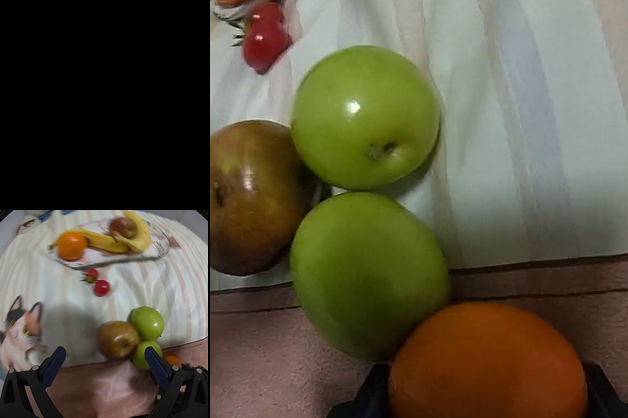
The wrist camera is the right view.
Operator: dist the spot at pixel (473, 318) to the green apple at (369, 272) in mm?
Robot: 34mm
Operator: Estimate the true distance between the spot at pixel (237, 166) and the spot at pixel (446, 345). Give it in mm.
Robot: 103mm
Operator: Range to the spot at pixel (365, 105) in mm?
Robot: 111mm
Operator: between the spot at pixel (473, 318) and the spot at pixel (237, 166) which is further from camera
Robot: the spot at pixel (237, 166)
Operator: How big is the depth gap between the spot at pixel (273, 281) and the green apple at (369, 272) in mm?
Robot: 59mm
